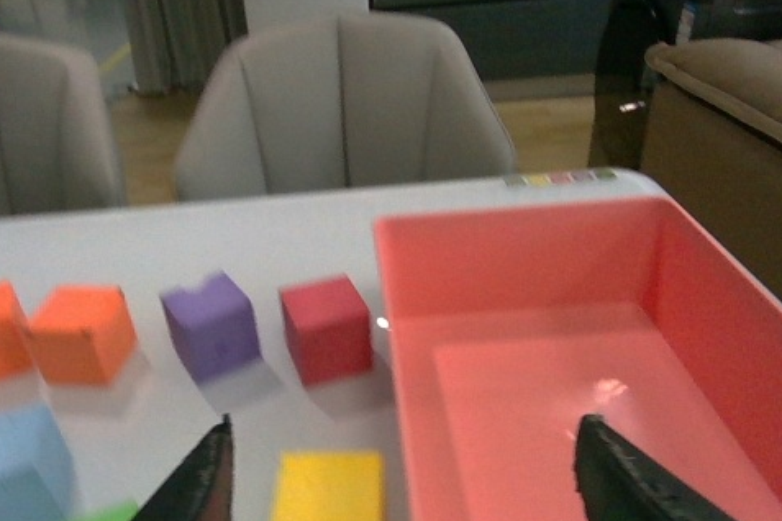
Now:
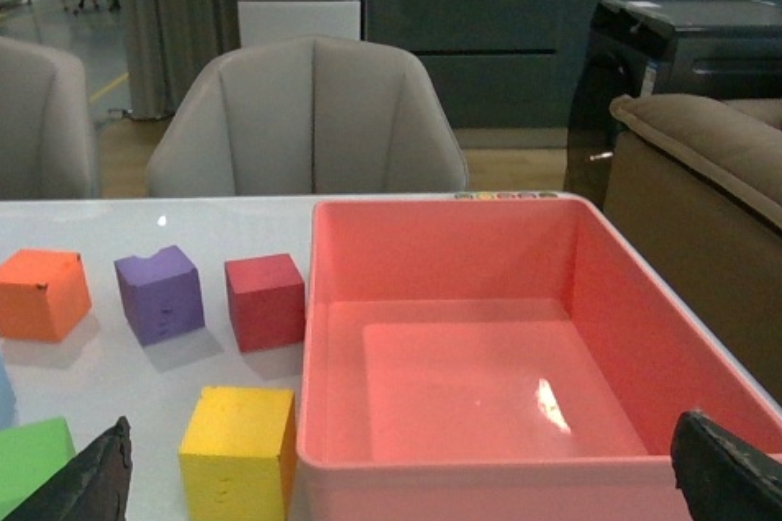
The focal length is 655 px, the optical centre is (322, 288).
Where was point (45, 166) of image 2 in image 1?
[66, 174]
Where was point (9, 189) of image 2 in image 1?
[29, 197]
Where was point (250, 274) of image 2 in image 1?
[309, 303]
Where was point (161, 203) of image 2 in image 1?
[194, 212]
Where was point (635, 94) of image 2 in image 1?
[671, 40]
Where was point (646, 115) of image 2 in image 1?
[686, 64]
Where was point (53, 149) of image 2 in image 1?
[72, 155]
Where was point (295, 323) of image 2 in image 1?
[360, 353]
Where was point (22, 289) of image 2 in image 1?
[67, 337]
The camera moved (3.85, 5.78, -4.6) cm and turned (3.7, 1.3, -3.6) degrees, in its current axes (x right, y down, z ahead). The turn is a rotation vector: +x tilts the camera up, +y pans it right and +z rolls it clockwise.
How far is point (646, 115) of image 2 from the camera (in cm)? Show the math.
Match in image 1: (686, 64)
Lens distortion: small
With the camera's turn undone = (686, 64) rotated by (-3.7, -1.3, 3.6) degrees = (672, 135)
Parallax in x = 672 - 646 = 26 px
Pixels from centre = 672 - 322 = 350 px
Depth = (focal length * move right - pixels from centre * move ahead) / parallax = (655 * 3.85 - 350 * (-4.6)) / 26 = (2521.75 - (-1610)) / 26 = 4131.75 / 26 = 158.9 cm
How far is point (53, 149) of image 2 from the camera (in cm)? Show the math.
Match in image 1: (72, 155)
Lens distortion: small
With the camera's turn undone = (72, 155) rotated by (-3.7, -1.3, 3.6) degrees = (65, 182)
Parallax in y = 182 - 149 = 33 px
Pixels from centre = 182 - 288 = -106 px
Depth = (focal length * move down - pixels from centre * move ahead) / parallax = (655 * 5.78 - (-106) * (-4.6)) / 33 = (3785.9 - 487.6) / 33 = 3298.3 / 33 = 99.9 cm
